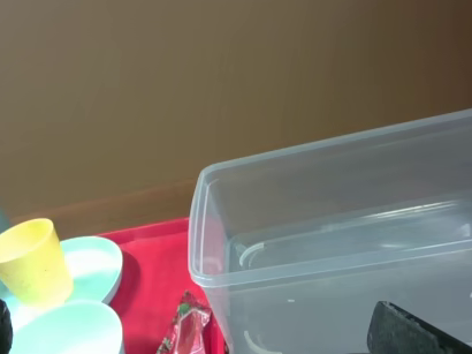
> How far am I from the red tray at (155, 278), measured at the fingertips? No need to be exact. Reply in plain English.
The separation between the fingertips and the red tray measures 332 mm.
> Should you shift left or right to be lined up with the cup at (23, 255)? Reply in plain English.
Measured against the claw, the cup at (23, 255) lies left.
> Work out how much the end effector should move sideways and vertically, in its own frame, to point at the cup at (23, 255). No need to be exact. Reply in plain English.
The in-plane displacement from the gripper axis to the cup at (23, 255) amounts to 163 mm left and 145 mm down.
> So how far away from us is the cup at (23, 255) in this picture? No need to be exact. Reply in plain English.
The distance between the camera and the cup at (23, 255) comes out to 362 mm.
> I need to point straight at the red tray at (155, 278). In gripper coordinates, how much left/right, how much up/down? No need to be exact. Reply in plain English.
The sideways and vertical offset from the gripper's axis to the red tray at (155, 278) is 40 mm left and 200 mm down.
